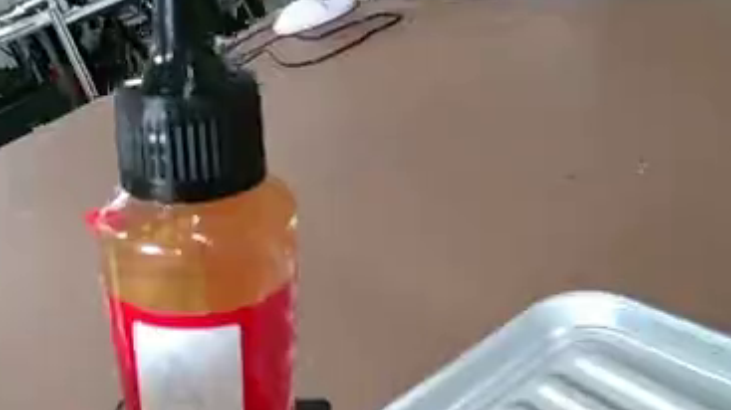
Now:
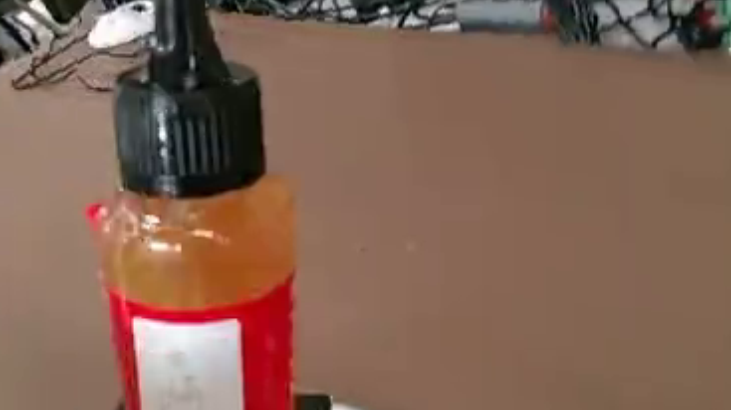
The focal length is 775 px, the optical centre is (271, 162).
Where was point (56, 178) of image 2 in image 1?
hidden
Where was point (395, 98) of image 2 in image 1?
[613, 50]
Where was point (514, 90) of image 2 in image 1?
out of view
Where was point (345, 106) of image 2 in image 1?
[557, 61]
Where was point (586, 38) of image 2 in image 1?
out of view
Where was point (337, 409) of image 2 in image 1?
[600, 294]
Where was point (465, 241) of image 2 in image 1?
[718, 161]
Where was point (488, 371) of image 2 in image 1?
out of view
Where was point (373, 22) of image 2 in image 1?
out of view
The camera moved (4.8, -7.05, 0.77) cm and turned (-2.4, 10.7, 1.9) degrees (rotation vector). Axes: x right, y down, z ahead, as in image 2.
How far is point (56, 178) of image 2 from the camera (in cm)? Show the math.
Same point in image 1: hidden, so can't triangulate
Depth by eye ≈ 73.6 cm
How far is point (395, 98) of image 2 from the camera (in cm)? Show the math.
Same point in image 1: (613, 50)
Lens distortion: small
Without the rotation = (613, 50) rotated by (2.4, -10.7, -1.9) degrees = (449, 16)
Shift in y = 16 - 98 = -82 px
Pixels from centre = 16 - 162 = -146 px
Depth = (focal length * move down - pixels from centre * move ahead) / shift = (775 * (-7.05) - (-146) * 0.77) / (-82) = (-5463.75 - (-112.42)) / (-82) = -5351.33 / (-82) = 65.3 cm
